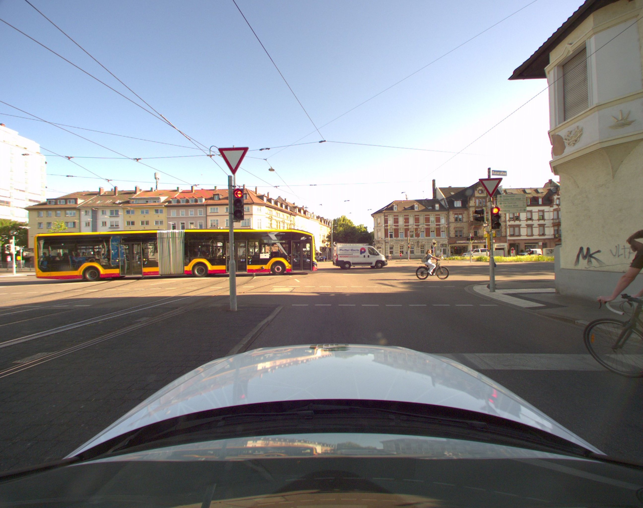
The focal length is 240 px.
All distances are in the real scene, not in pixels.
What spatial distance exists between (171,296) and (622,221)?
536 inches

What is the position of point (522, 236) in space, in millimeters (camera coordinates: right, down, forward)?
(46518, -3726, 56885)

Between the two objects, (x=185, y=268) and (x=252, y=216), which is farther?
(x=252, y=216)

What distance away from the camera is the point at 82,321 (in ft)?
17.7

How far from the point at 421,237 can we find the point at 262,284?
53090 mm

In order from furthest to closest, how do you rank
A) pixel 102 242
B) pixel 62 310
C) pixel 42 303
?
1. pixel 102 242
2. pixel 42 303
3. pixel 62 310

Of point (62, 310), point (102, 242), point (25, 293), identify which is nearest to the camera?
point (62, 310)

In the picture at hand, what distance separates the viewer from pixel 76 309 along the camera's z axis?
6.89 metres

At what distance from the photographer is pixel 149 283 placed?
43.4 ft

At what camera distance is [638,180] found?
18.5ft

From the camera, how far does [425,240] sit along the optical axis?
188ft

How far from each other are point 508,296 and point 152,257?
19252 mm

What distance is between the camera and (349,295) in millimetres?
8670

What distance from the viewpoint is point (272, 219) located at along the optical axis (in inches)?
2484

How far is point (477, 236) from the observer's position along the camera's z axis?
5569cm

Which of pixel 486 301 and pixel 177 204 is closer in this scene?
pixel 486 301

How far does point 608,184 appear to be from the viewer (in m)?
6.24

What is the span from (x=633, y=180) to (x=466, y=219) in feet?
190

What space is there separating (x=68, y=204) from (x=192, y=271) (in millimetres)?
70952

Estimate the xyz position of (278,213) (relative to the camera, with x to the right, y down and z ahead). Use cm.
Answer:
(-1321, -1069, 6720)

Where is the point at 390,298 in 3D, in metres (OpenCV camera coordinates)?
(2.13, 1.51, 7.94)

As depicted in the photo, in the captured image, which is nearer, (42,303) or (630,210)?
(630,210)

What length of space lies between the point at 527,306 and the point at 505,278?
8.12 metres
